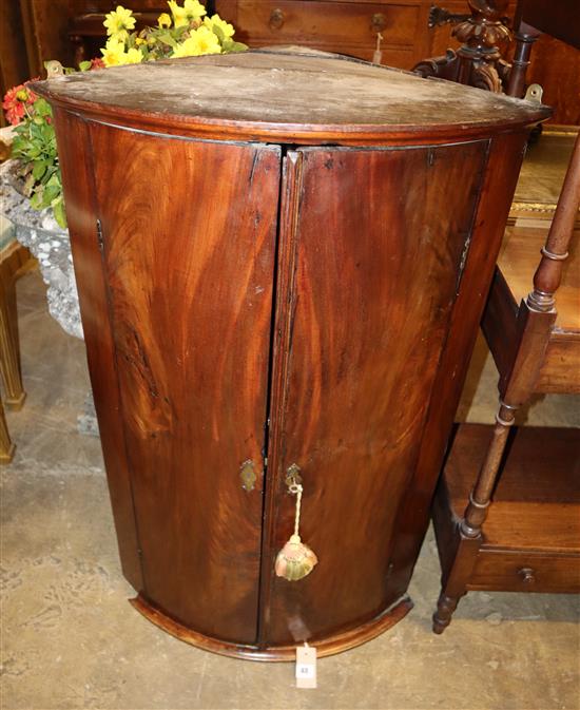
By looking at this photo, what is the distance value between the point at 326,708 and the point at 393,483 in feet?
1.86

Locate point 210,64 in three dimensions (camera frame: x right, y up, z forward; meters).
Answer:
(-0.15, 0.55, 1.22)

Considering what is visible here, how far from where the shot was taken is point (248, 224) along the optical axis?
2.95 ft

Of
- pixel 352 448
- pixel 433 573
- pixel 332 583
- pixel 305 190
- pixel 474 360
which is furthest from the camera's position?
pixel 474 360

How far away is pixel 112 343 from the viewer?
1155 mm

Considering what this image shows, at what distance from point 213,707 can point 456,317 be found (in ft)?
3.33

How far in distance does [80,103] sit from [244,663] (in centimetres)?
127

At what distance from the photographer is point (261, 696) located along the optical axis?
4.79 ft

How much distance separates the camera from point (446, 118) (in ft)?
2.90

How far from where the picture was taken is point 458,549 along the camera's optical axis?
1.46 m

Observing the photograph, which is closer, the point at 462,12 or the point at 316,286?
the point at 316,286

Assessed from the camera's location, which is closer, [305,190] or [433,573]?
[305,190]

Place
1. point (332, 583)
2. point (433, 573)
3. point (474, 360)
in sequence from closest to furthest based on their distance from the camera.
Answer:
point (332, 583)
point (433, 573)
point (474, 360)

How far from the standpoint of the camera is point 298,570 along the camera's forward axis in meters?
1.23

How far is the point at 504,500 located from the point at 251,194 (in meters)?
1.08

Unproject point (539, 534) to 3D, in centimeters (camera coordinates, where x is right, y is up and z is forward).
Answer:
(58, -41, 149)

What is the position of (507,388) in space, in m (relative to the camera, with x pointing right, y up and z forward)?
(0.40, -0.06, 1.18)

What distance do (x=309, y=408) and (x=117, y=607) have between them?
2.98 ft

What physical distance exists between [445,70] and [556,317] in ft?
2.91

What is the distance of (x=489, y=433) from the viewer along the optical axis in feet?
5.98

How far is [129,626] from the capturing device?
1594 millimetres

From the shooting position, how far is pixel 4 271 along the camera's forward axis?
2139mm

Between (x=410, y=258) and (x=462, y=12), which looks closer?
(x=410, y=258)
